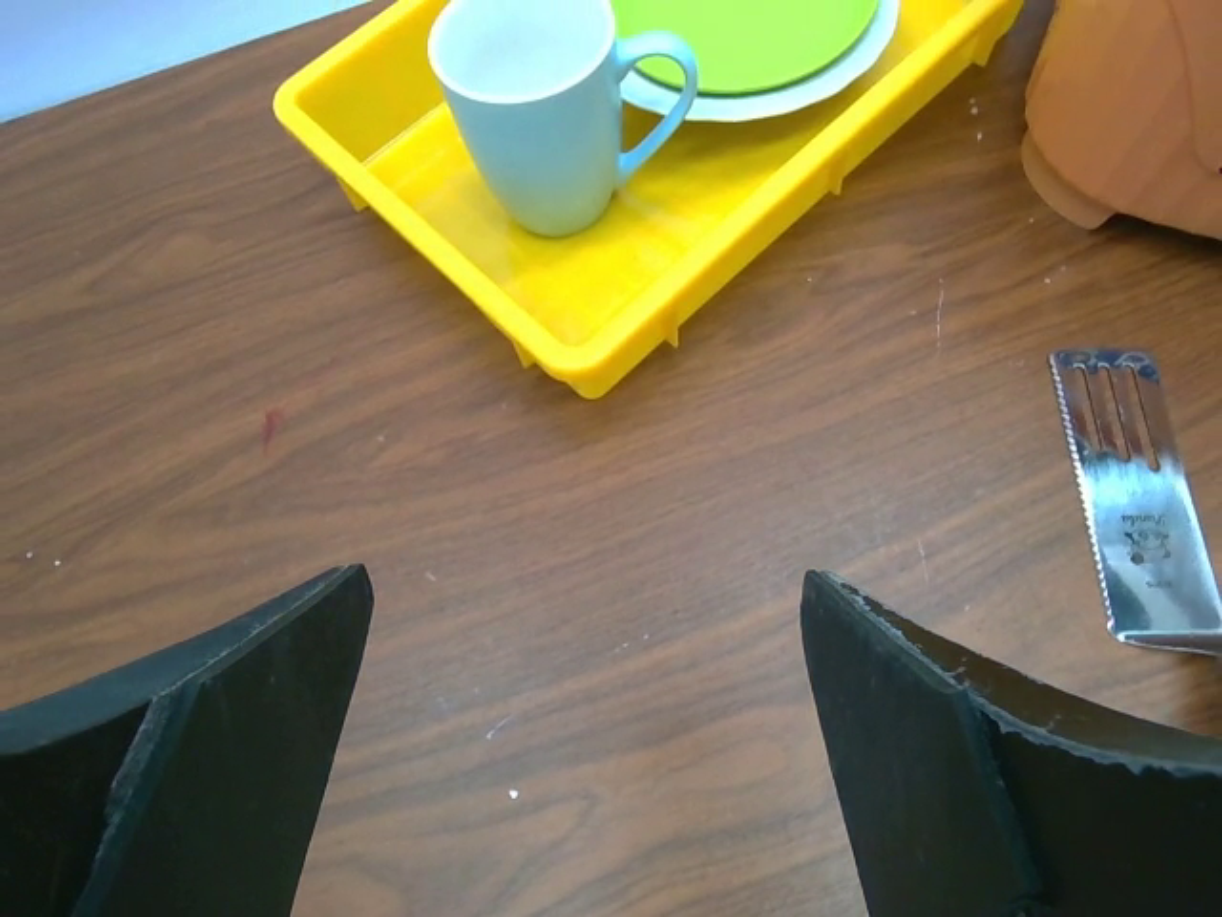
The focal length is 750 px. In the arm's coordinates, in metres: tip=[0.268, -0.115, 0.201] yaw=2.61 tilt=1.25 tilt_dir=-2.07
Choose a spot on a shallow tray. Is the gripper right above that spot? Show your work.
Shallow tray: pixel (587, 300)
Spot straight below the gripper: (650, 692)
Error right in the picture: about -0.028 m
Error up in the picture: about 0.197 m
Picture right, in the arm's axes = (cos(yaw), sin(yaw)) = (cos(2.61), sin(2.61)) = (-0.862, 0.507)
Picture up, in the arm's axes = (-sin(yaw), cos(yaw)) = (-0.507, -0.862)
Move = error right * picture right + error up * picture up = -0.028 * (-0.862, 0.507) + 0.197 * (-0.507, -0.862) = (-0.076, -0.184) m
Target = tip + move = (0.268, -0.115) + (-0.076, -0.184) = (0.192, -0.299) m
Distance to move = sqrt((-0.076)^2 + (-0.184)^2) = 0.199 m
Lined up (within 0.02 m)? 0.199 >= 0.02, so no
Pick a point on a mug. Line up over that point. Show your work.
Mug: pixel (527, 71)
Spot straight below the gripper: (650, 692)
Error right in the picture: about -0.044 m
Error up in the picture: about 0.268 m
Picture right, in the arm's axes = (cos(yaw), sin(yaw)) = (cos(2.61), sin(2.61)) = (-0.862, 0.507)
Picture up, in the arm's axes = (-sin(yaw), cos(yaw)) = (-0.507, -0.862)
Move = error right * picture right + error up * picture up = -0.044 * (-0.862, 0.507) + 0.268 * (-0.507, -0.862) = (-0.098, -0.253) m
Target = tip + move = (0.268, -0.115) + (-0.098, -0.253) = (0.170, -0.368) m
Distance to move = sqrt((-0.098)^2 + (-0.253)^2) = 0.271 m
Lined up already (within 0.02 m)? 0.271 >= 0.02, so no
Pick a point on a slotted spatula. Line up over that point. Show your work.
Slotted spatula: pixel (1148, 543)
Spot straight below the gripper: (650, 692)
Error right in the picture: about 0.219 m
Error up in the picture: about 0.057 m
Picture right, in the arm's axes = (cos(yaw), sin(yaw)) = (cos(2.61), sin(2.61)) = (-0.862, 0.507)
Picture up, in the arm's axes = (-sin(yaw), cos(yaw)) = (-0.507, -0.862)
Move = error right * picture right + error up * picture up = 0.219 * (-0.862, 0.507) + 0.057 * (-0.507, -0.862) = (-0.218, 0.062) m
Target = tip + move = (0.268, -0.115) + (-0.218, 0.062) = (0.050, -0.053) m
Distance to move = sqrt((-0.218)^2 + 0.062^2) = 0.227 m
Lined up already (within 0.02 m)? 0.227 >= 0.02, so no
